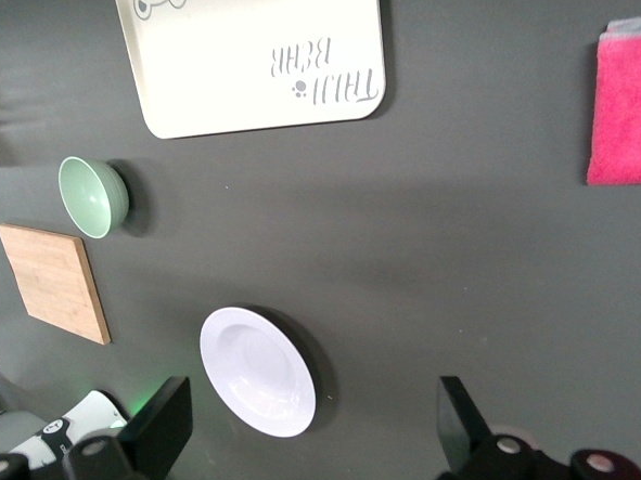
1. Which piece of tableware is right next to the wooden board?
Bowl
2. is pixel (630, 132) more distant from the lens than the plate at pixel (257, 372)
no
3. Okay, pixel (18, 409) versus pixel (289, 450): which one's closer to the camera?
pixel (289, 450)
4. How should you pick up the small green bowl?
Grip its rim gently
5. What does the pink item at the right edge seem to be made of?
Soft, fluffy fabric
6. Estimate how far the plate at pixel (257, 372) lies from pixel (475, 352) in the physical scene.
0.348 m
